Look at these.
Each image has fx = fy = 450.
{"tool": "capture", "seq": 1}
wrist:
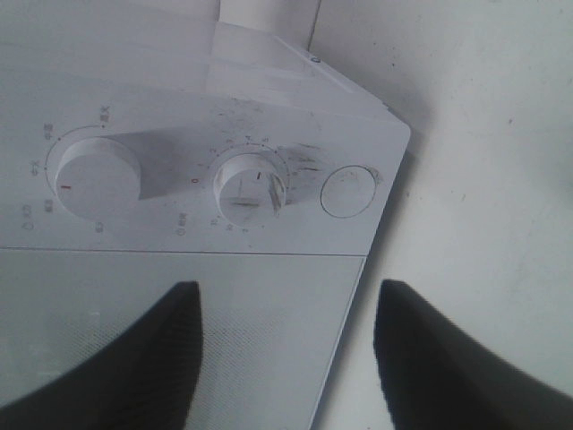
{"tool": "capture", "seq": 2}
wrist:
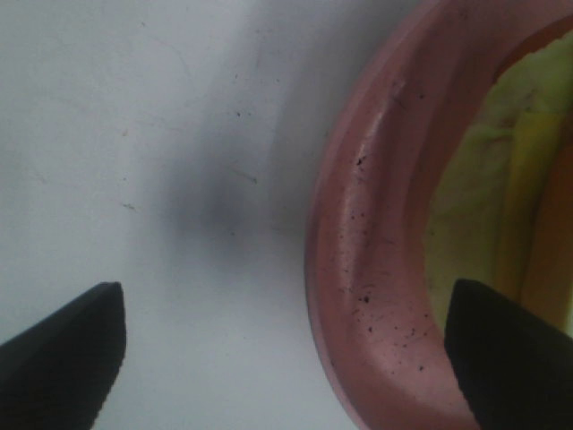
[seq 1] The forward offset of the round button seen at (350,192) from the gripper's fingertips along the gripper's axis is 149 millimeters.
